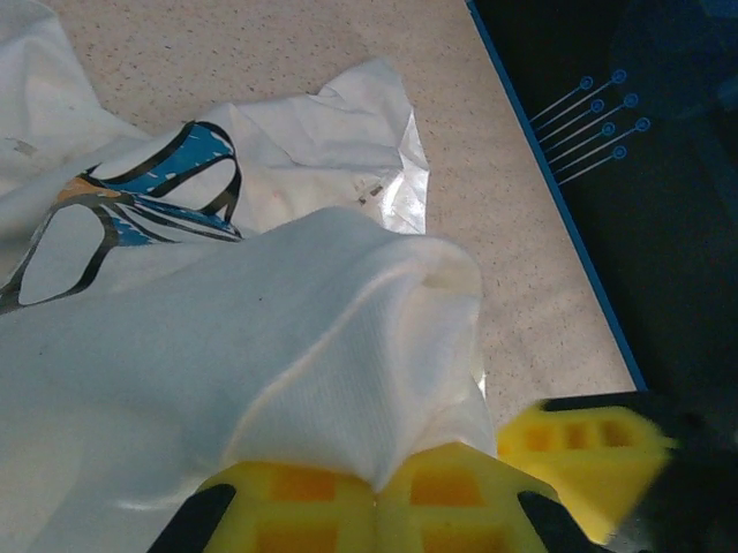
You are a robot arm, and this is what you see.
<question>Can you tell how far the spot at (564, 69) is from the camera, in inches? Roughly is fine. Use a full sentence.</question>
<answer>The distance between the lens and the spot at (564, 69) is 25 in.</answer>
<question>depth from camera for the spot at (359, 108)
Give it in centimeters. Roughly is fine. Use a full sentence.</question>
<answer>The spot at (359, 108) lies at roughly 46 cm from the camera.</answer>
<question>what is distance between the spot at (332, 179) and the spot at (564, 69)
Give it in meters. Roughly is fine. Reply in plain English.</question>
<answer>Straight-line distance, the spot at (332, 179) to the spot at (564, 69): 0.48 m.</answer>
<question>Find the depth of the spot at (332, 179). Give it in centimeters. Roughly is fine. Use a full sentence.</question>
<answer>From the viewpoint of this photo, the spot at (332, 179) is 35 cm away.</answer>
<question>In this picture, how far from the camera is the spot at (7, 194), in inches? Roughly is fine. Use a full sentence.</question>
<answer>Measured from the camera, the spot at (7, 194) is 10 in away.</answer>
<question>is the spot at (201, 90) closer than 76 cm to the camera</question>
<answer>yes</answer>
